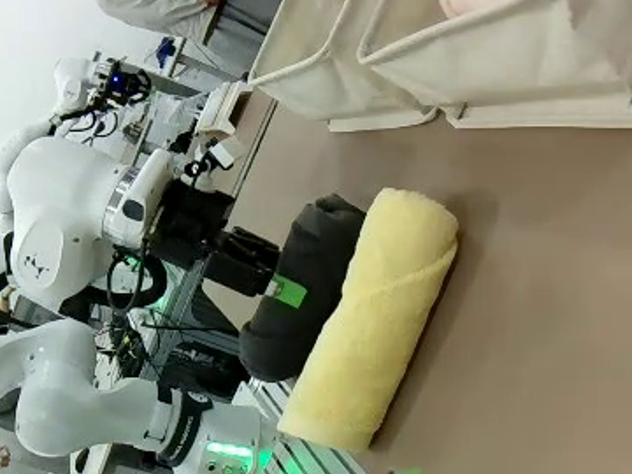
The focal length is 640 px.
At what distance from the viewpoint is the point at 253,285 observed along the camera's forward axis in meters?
0.666

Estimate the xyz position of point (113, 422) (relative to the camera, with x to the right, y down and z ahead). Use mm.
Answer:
(-312, 285, 920)

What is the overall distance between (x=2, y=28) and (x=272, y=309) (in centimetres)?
438.1

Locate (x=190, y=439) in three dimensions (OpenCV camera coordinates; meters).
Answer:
(-0.200, 0.327, 0.979)

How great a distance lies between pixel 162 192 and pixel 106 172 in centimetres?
6.9

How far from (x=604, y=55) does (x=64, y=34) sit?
15.226 ft

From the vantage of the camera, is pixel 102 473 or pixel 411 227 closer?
pixel 411 227

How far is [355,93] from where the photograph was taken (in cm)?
66.6

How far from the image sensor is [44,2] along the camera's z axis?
13.825ft

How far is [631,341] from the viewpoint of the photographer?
1.121ft

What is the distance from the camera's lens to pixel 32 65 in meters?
4.206

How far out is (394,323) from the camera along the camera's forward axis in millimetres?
491

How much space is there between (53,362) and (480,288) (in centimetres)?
68.6

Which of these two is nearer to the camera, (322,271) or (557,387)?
(557,387)

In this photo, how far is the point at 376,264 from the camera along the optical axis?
500mm

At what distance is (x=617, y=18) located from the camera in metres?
0.342

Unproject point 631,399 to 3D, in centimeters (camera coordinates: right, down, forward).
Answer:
(18.2, 8.5, 32.4)

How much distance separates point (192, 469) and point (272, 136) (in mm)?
598

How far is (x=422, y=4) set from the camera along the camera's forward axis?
588 millimetres

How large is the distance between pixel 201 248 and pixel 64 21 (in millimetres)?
4340

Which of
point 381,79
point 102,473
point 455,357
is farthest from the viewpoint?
point 102,473

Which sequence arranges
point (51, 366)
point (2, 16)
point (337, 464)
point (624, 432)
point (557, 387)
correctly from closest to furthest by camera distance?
point (624, 432) < point (557, 387) < point (337, 464) < point (51, 366) < point (2, 16)

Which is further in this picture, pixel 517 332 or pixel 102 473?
pixel 102 473
